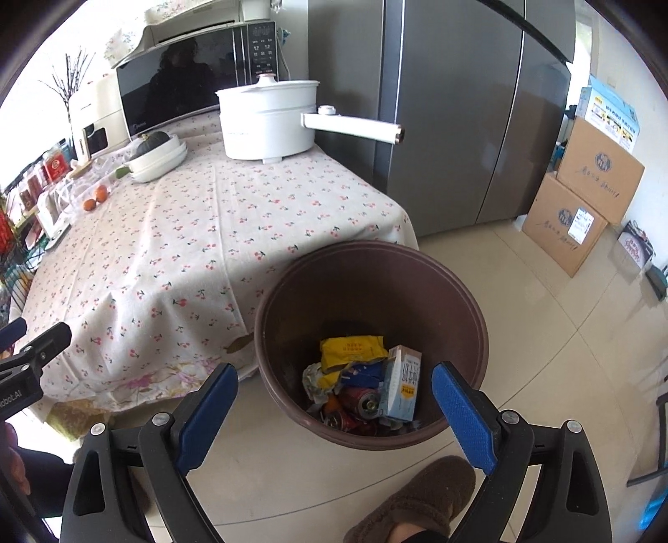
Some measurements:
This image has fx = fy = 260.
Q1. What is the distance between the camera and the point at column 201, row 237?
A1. 29.7 centimeters

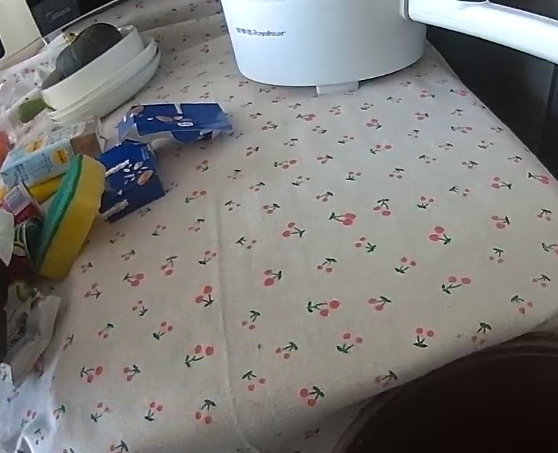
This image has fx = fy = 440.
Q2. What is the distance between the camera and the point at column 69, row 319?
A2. 29.2 centimeters

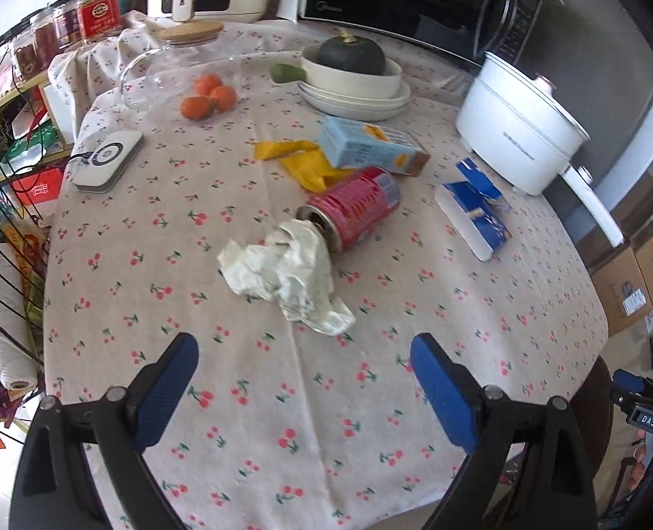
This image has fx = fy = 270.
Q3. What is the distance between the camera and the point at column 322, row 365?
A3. 18.4 centimeters

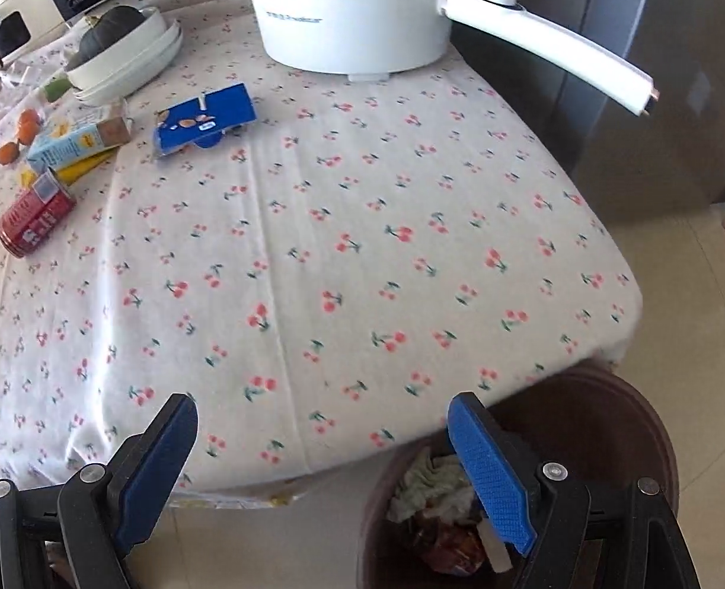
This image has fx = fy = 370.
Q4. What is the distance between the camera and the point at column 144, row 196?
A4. 25.9 centimeters

